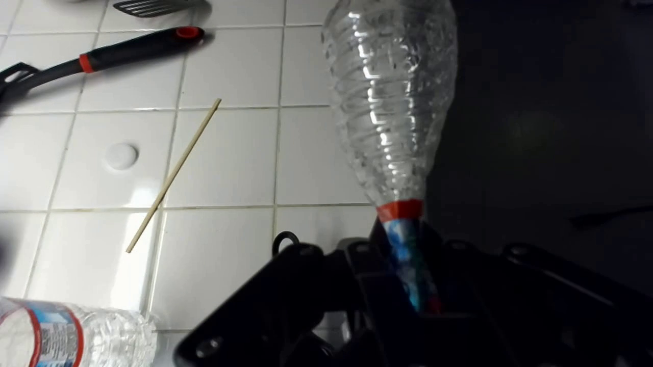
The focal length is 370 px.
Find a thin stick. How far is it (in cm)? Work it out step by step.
Position in the image: (214, 108)
Edges: (127, 251), (219, 98)
Size in the image = sqrt((219 - 127)^2 + (251 - 98)^2) = 179 px
True size ≈ 18.6 cm
Depth = focal length * true size / size in the image = 370 * 18.6 / 179 = 38.4 cm
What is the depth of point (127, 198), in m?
0.381
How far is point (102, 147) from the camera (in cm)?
40.5
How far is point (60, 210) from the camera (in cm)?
38.0
